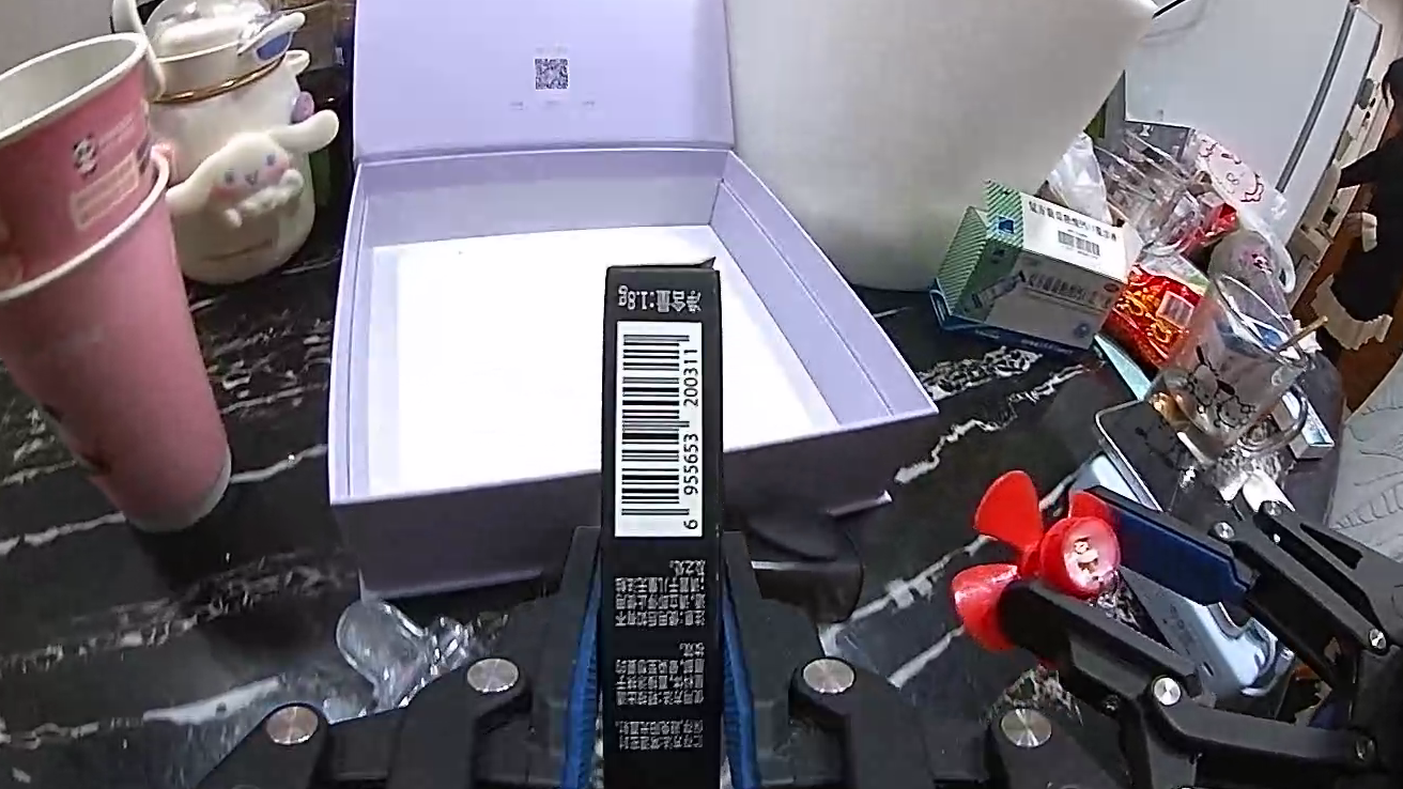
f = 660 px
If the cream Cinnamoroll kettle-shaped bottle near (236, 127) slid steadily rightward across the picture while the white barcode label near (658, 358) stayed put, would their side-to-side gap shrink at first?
yes
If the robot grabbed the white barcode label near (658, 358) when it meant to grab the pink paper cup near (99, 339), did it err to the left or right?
right
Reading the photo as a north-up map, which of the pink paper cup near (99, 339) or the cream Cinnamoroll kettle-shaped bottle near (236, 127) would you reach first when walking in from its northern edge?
the cream Cinnamoroll kettle-shaped bottle
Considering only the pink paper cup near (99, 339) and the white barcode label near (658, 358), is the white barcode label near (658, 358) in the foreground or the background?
the foreground
